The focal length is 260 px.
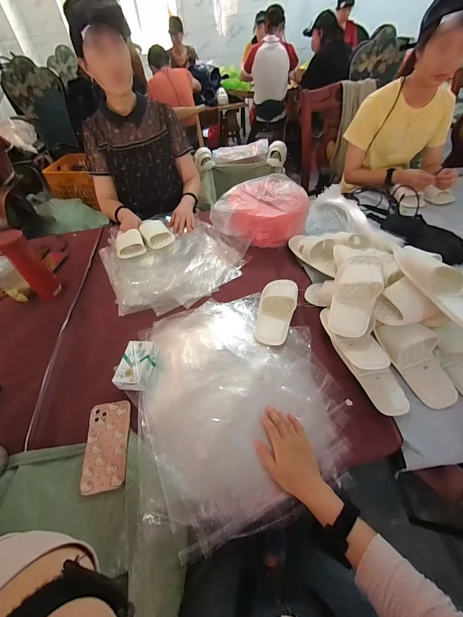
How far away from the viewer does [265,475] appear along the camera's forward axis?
473mm

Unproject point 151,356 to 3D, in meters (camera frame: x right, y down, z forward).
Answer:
(-0.187, 0.112, 0.620)

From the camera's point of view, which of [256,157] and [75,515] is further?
[256,157]

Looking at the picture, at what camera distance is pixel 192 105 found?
6.350ft

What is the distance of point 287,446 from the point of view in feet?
1.556

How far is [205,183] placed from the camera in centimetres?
135.6

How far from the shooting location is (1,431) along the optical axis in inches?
21.71

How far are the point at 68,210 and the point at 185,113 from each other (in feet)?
3.452

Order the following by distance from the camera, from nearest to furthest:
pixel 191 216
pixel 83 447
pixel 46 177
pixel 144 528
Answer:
pixel 144 528
pixel 83 447
pixel 191 216
pixel 46 177

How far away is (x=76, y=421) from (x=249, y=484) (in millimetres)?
367

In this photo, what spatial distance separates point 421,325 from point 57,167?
2796 millimetres

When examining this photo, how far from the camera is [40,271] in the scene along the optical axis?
74.0cm

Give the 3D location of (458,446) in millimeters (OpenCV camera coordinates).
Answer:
(421, 255, 491)

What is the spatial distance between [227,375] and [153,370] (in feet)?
0.580

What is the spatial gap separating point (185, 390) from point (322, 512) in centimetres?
31.9

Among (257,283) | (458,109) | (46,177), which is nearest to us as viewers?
(257,283)

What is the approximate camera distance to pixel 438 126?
39.69 inches

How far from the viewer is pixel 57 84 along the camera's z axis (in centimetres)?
185.5

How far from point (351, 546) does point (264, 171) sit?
145.0 centimetres

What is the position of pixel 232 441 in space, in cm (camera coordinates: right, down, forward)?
(0.3, 25.3, 50.3)

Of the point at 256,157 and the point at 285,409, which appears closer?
the point at 285,409

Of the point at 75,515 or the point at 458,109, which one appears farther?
the point at 458,109

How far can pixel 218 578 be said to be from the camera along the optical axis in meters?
0.444
